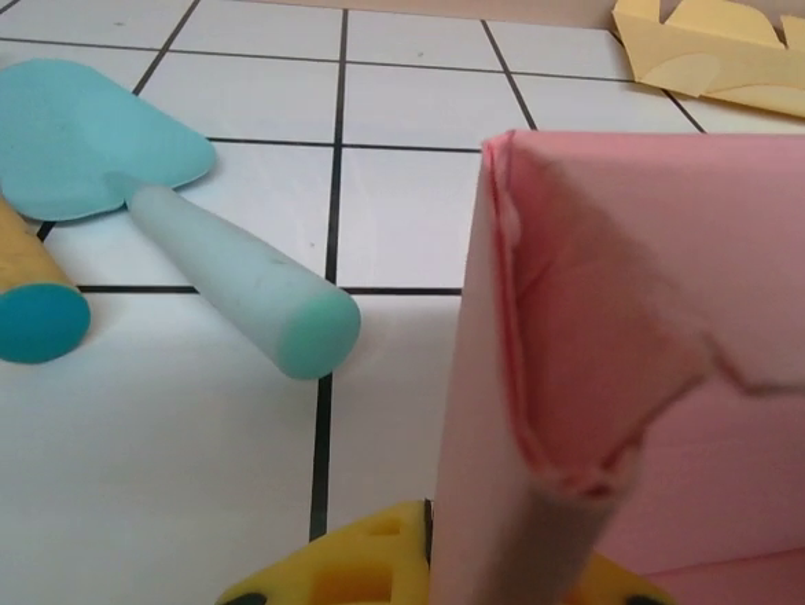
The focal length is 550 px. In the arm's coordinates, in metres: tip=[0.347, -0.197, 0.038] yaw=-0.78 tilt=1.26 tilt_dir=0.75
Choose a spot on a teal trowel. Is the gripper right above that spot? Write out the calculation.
Teal trowel: pixel (87, 150)
Where the gripper would land: (425, 600)
Gap right in the picture: about -0.133 m
Gap up in the picture: about 0.151 m
Picture right, in the arm's axes = (cos(yaw), sin(yaw)) = (cos(-0.78), sin(-0.78)) = (0.711, -0.703)
Picture up, in the arm's axes = (-sin(yaw), cos(yaw)) = (0.703, 0.711)
Move = gap right * picture right + gap up * picture up = -0.133 * (0.711, -0.703) + 0.151 * (0.703, 0.711) = (0.012, 0.201) m
Target = tip + move = (0.347, -0.197) + (0.012, 0.201) = (0.359, 0.004) m
Distance to move = sqrt(0.012^2 + 0.201^2) = 0.201 m
Lined up (within 0.02 m)? 0.201 >= 0.02, so no
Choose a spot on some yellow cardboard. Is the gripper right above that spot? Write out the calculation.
Yellow cardboard: pixel (783, 69)
Where the gripper would land: (425, 600)
Gap right in the picture: about 0.248 m
Gap up in the picture: about 0.361 m
Picture right, in the arm's axes = (cos(yaw), sin(yaw)) = (cos(-0.78), sin(-0.78)) = (0.711, -0.703)
Picture up, in the arm's axes = (-sin(yaw), cos(yaw)) = (0.703, 0.711)
Move = gap right * picture right + gap up * picture up = 0.248 * (0.711, -0.703) + 0.361 * (0.703, 0.711) = (0.430, 0.082) m
Target = tip + move = (0.347, -0.197) + (0.430, 0.082) = (0.777, -0.115) m
Distance to move = sqrt(0.430^2 + 0.082^2) = 0.438 m
Lined up (within 0.02 m)? 0.438 >= 0.02, so no
